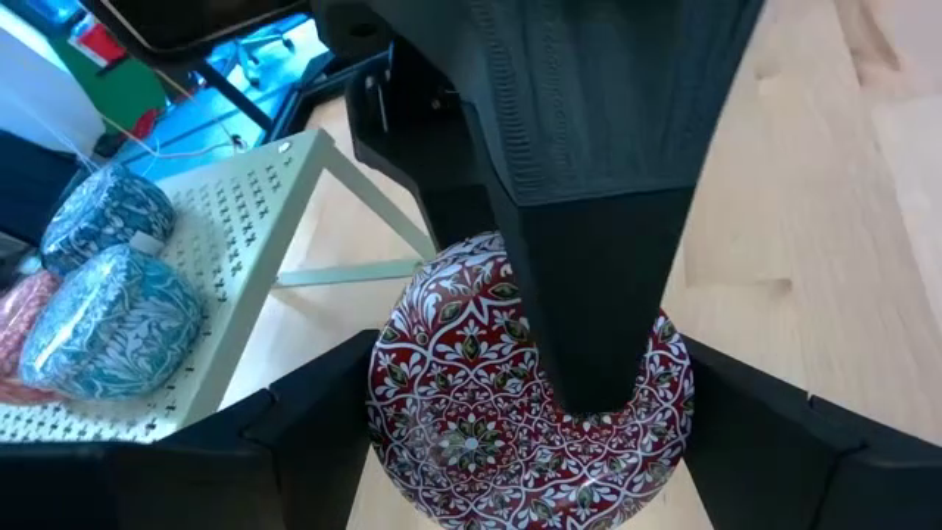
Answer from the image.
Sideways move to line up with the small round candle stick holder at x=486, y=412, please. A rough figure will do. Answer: Left: 8 mm
